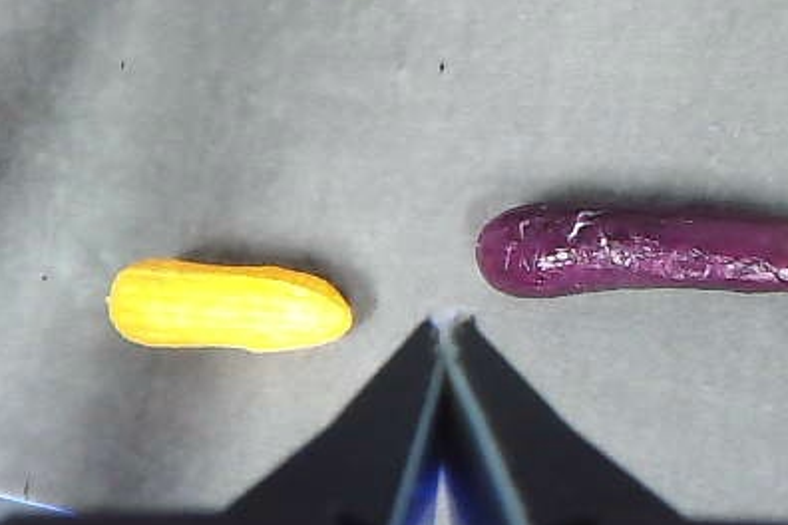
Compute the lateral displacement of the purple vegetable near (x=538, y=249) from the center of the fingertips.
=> right: 3.6 cm
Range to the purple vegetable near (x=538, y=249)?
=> ~37.9 cm
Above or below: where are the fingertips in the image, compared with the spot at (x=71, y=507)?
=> above
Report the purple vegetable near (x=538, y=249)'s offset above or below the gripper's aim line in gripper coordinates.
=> down: 9.7 cm
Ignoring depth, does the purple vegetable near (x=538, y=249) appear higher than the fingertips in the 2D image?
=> yes
